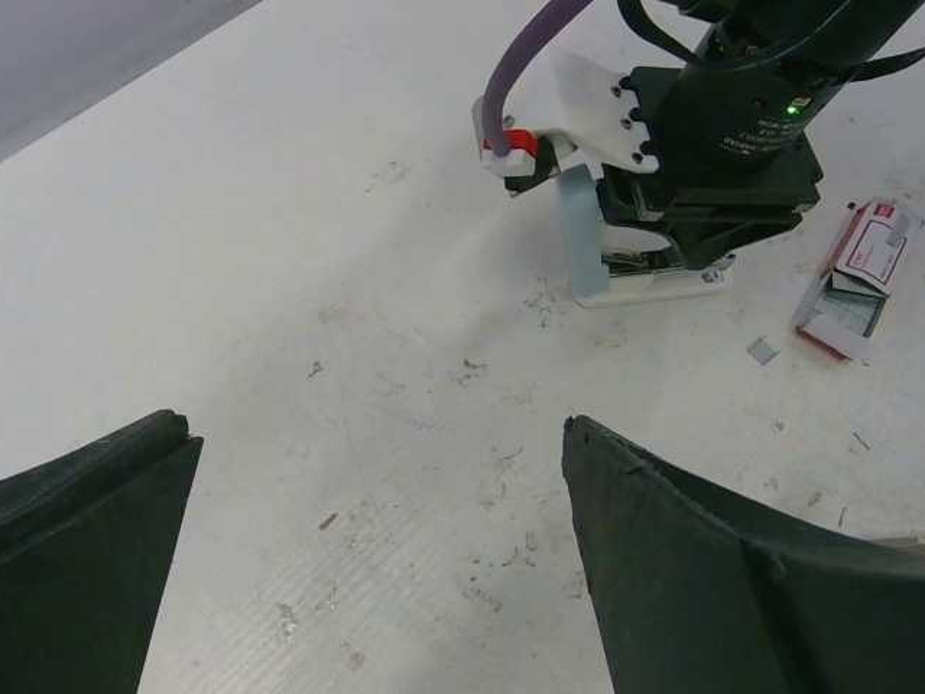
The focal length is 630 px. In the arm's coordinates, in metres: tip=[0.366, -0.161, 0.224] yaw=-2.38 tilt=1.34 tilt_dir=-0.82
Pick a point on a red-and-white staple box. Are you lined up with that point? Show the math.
Red-and-white staple box: at (867, 263)
Where the gripper would land if lowered straight down: (380, 557)
Offset right in the picture ≈ 0.313 m
Offset up in the picture ≈ 0.180 m
Picture right, in the arm's axes = (cos(yaw), sin(yaw)) = (cos(-2.38), sin(-2.38)) = (-0.724, -0.690)
Picture up, in the arm's axes = (-sin(yaw), cos(yaw)) = (0.690, -0.724)
Move = offset right × picture right + offset up × picture up = 0.313 × (-0.724, -0.690) + 0.180 × (0.690, -0.724) = (-0.102, -0.346) m
New position = tip + move = (0.366, -0.161) + (-0.102, -0.346) = (0.264, -0.507) m
Length of the move = √((-0.102)² + (-0.346)²) = 0.361 m
Lined up (within 0.02 m)? 0.361 ≥ 0.02, so no
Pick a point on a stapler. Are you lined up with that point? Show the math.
Stapler: at (654, 289)
Where the gripper would land if lowered straight down: (380, 557)
Offset right in the picture ≈ 0.174 m
Offset up in the picture ≈ 0.165 m
Picture right, in the arm's axes = (cos(yaw), sin(yaw)) = (cos(-2.38), sin(-2.38)) = (-0.724, -0.690)
Picture up, in the arm's axes = (-sin(yaw), cos(yaw)) = (0.690, -0.724)
Move = offset right × picture right + offset up × picture up = 0.174 × (-0.724, -0.690) + 0.165 × (0.690, -0.724) = (-0.012, -0.240) m
New position = tip + move = (0.366, -0.161) + (-0.012, -0.240) = (0.354, -0.401) m
Length of the move = √((-0.012)² + (-0.240)²) = 0.240 m
Lined up (within 0.02 m)? 0.240 ≥ 0.02, so no
